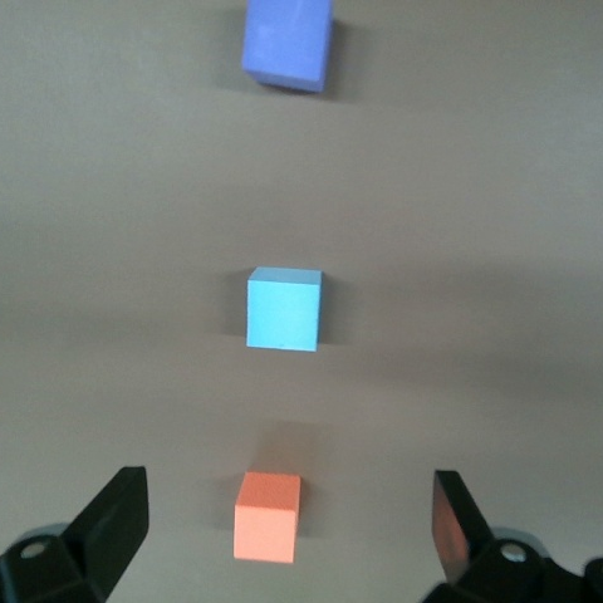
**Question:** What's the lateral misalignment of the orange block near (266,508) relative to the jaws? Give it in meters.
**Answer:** 0.046 meters left

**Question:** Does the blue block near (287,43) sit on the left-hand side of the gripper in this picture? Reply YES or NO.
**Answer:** YES

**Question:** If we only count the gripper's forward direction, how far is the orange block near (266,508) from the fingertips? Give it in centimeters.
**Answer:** approx. 29.9 centimeters

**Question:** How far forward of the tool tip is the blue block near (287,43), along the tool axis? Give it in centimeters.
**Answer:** approx. 22.6 centimeters

